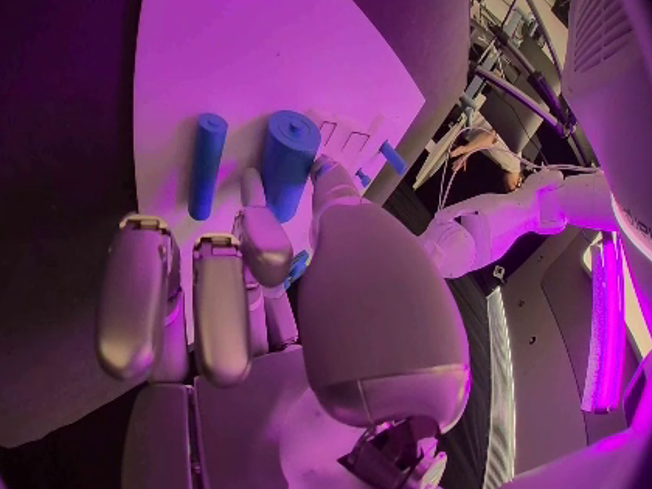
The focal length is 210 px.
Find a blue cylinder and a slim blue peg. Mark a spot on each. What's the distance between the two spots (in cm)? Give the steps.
Blue cylinder: at (292, 157), depth ≈ 11.6 cm
Slim blue peg: at (208, 163), depth ≈ 9.1 cm
Difference in the image plane ≈ 4.0 cm
Depth difference = 11.6 - 9.1 = 2.5 cm
Distance = sqrt(difference in the image plane^2 + depth difference^2) = sqrt(4.0^2 + 2.5^2) = 4.7 cm
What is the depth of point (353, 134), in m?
0.159
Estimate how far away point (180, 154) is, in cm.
9.2
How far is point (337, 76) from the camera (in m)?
0.130
